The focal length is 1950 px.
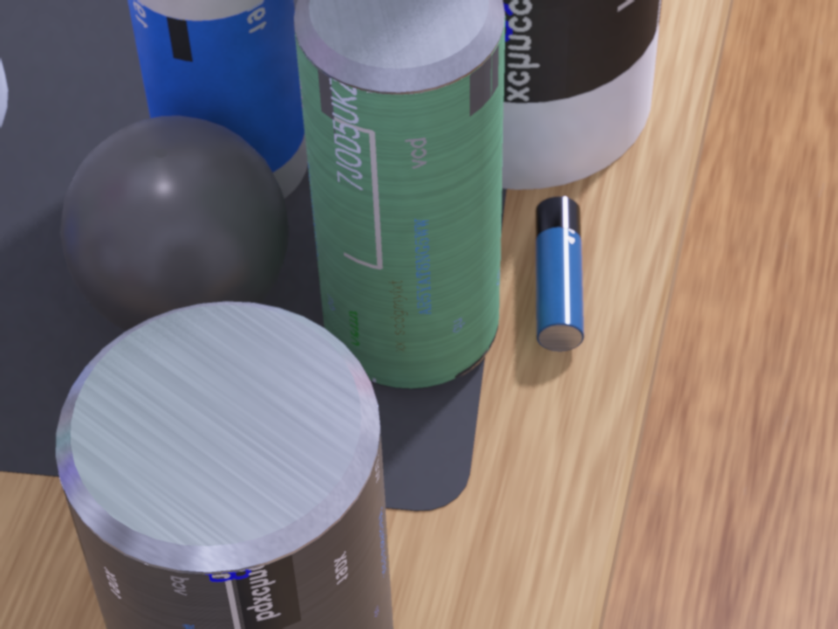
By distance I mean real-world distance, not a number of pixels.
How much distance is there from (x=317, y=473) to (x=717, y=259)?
3.959ft

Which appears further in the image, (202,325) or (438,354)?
(438,354)

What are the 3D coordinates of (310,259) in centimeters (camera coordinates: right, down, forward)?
(-3.4, -1.7, 61.2)

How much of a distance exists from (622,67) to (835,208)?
3.536 ft

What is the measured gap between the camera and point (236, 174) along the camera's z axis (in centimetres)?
55.4

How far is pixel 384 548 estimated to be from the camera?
0.476 meters

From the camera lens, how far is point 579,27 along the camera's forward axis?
573 millimetres

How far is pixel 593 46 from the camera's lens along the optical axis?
1.910 ft

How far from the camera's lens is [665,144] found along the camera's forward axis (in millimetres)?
638

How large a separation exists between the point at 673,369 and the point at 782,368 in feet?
0.282

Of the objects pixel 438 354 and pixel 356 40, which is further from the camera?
pixel 438 354

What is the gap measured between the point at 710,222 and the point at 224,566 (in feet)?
4.096

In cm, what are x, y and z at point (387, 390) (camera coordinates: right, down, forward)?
(-0.9, 2.3, 58.0)

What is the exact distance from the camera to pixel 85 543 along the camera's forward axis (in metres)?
0.446

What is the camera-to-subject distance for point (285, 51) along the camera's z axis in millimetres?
583

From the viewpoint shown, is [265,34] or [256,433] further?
[265,34]

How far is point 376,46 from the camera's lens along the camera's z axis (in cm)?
47.9
